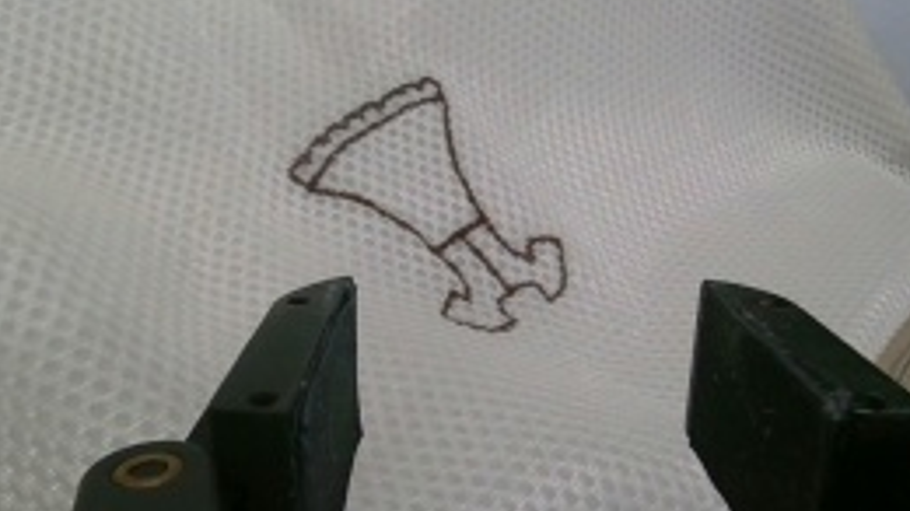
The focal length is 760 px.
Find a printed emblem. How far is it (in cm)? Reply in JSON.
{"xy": [428, 201], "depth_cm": 20.8}
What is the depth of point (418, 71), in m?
0.221
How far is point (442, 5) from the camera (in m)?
0.230
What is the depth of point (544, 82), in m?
0.238
